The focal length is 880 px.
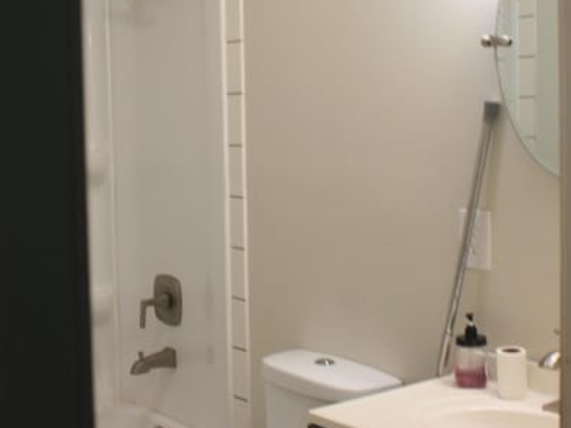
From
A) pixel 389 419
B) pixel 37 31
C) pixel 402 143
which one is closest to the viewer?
pixel 37 31

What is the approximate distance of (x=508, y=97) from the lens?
1.80 meters

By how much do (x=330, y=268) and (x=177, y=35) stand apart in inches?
36.5

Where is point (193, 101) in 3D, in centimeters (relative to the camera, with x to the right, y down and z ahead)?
(-28, -34, 263)

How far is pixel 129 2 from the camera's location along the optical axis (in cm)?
288

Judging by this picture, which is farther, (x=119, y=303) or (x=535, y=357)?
(x=119, y=303)

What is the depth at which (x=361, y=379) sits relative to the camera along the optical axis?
2.04 meters

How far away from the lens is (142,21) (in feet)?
9.29

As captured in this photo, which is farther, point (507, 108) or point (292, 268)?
point (292, 268)

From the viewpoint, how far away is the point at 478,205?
1.88 metres

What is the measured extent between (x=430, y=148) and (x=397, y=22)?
0.30m

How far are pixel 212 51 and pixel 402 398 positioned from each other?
120 centimetres

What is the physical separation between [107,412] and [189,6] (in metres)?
1.34

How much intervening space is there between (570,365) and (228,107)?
1.72 meters

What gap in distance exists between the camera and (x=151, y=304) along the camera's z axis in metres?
2.82

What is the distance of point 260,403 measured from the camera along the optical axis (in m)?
2.48

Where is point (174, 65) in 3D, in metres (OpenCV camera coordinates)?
(-0.34, -0.46, 2.70)

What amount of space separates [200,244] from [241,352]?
34cm

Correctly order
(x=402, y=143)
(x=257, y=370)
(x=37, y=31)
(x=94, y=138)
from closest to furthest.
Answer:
(x=37, y=31) < (x=402, y=143) < (x=257, y=370) < (x=94, y=138)

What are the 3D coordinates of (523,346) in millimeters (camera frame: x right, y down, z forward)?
(479, 268, 1822)

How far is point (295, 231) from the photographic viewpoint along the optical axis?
2332mm

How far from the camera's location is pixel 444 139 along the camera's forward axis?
1.94 metres

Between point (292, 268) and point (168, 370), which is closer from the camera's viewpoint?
point (292, 268)
